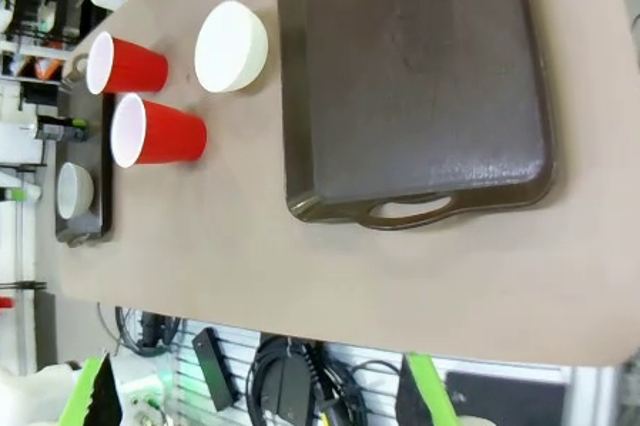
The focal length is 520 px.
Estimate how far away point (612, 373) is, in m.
0.41
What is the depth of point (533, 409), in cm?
46.7
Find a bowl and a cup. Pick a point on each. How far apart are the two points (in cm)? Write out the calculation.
Bowl: at (74, 181), depth ~ 98.5 cm
Cup: at (150, 131), depth ~ 63.9 cm
Gap across the image ~ 22.0 cm
Depth gap = 98.5 - 63.9 = 34.6 cm
Distance = sqrt(gap across the image**2 + depth gap**2) = sqrt(22.0**2 + 34.6**2) = 41.0 cm
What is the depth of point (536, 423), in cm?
46.2
